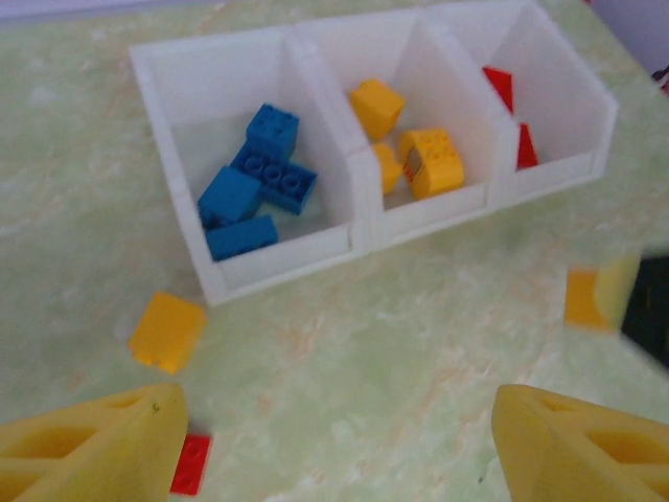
The distance between the lens and the red brick near (x=190, y=462) is 23.7 centimeters.
Of the two, the spot at pixel (x=651, y=108) and the spot at pixel (x=479, y=450), the farther is the spot at pixel (x=651, y=108).
From the lens, the orange-yellow brick near (x=168, y=329) is about 25.5 centimeters away.
Measured in 3D, the distance from the red brick near (x=190, y=462) to the orange-yellow brick near (x=168, y=329) is 7.9 centimeters.
In camera coordinates, the spot at pixel (x=482, y=213) has a depth of 33.4 centimeters.
The depth of the spot at pixel (x=178, y=253) is 30.8 centimeters.
Of the two, the spot at pixel (x=49, y=245) and the spot at pixel (x=167, y=346), the farther is the spot at pixel (x=49, y=245).
